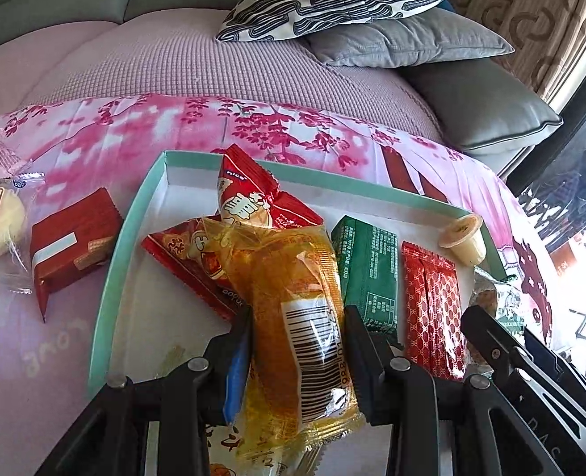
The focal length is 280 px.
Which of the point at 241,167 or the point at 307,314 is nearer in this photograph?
the point at 307,314

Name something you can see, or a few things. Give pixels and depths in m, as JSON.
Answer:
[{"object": "teal-rimmed tray", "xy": [127, 227], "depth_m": 0.128}, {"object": "yellow bread packet", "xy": [297, 307], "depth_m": 0.093}, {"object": "green packet", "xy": [370, 276], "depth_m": 0.152}, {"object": "red box", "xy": [73, 244], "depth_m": 0.117}, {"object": "red patterned packet", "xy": [433, 307], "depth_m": 0.170}, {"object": "jelly cup", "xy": [464, 240], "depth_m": 0.197}]

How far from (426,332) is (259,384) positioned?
120mm

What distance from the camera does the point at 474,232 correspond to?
19.3 cm

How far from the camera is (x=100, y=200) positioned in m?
0.137

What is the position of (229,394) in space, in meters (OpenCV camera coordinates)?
(-0.018, 0.045, 0.068)

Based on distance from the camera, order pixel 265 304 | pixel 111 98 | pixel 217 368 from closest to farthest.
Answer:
pixel 217 368
pixel 265 304
pixel 111 98

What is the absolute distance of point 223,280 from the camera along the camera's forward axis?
0.114 meters

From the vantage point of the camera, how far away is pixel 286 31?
340 mm

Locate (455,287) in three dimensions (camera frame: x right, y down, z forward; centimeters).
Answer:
(13.1, 3.9, 19.1)

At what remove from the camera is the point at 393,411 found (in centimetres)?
6.1

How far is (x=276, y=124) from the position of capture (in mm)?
250

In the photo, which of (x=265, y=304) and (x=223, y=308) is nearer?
(x=265, y=304)

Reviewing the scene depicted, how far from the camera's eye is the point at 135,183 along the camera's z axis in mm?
175

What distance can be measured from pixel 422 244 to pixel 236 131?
191 mm

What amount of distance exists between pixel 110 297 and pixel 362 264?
0.137m

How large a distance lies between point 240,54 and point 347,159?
0.778 ft

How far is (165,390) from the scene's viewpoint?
0.062 metres
